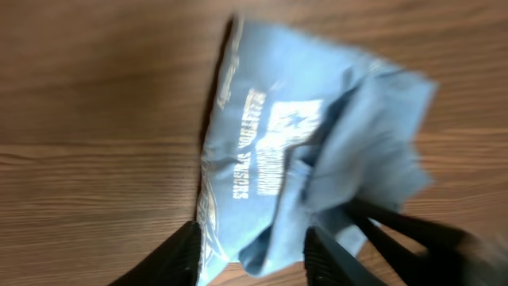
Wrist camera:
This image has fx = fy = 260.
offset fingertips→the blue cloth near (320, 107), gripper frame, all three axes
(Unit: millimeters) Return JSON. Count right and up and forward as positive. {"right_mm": 55, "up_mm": 5, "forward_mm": 136}
